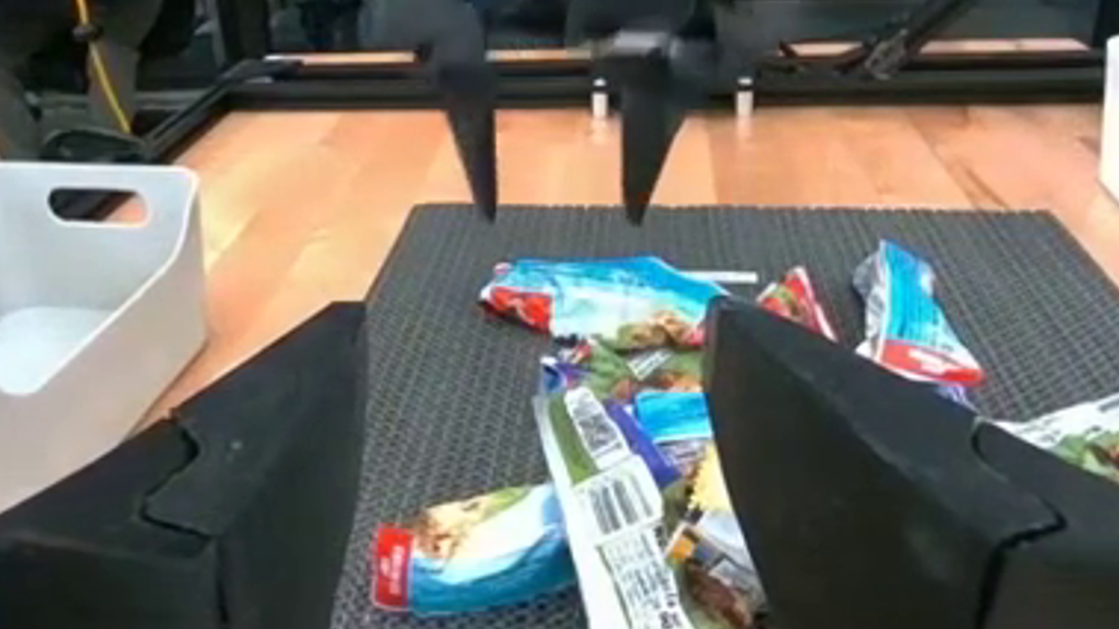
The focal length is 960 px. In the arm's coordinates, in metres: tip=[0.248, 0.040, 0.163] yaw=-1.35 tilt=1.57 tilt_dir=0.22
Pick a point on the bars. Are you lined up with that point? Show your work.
Bars: pixel (665, 408)
Where the gripper would land if it went straight down: below the image
Offset right in the image ~ 0.069 m
Offset up in the image ~ 0.209 m
Image right, in the arm's axes = (cos(yaw), sin(yaw)) = (cos(-1.35), sin(-1.35)) = (0.219, -0.976)
Image up, in the arm's axes = (-sin(yaw), cos(yaw)) = (0.976, 0.219)
Move = offset right * image right + offset up * image up = 0.069 * (0.219, -0.976) + 0.209 * (0.976, 0.219) = (0.219, -0.022) m
New position = tip + move = (0.248, 0.040) + (0.219, -0.022) = (0.467, 0.018) m
Distance to move = sqrt(0.219**2 + (-0.022)**2) = 0.220 m
Lined up (within 0.02 m)? 0.220 >= 0.02, so no
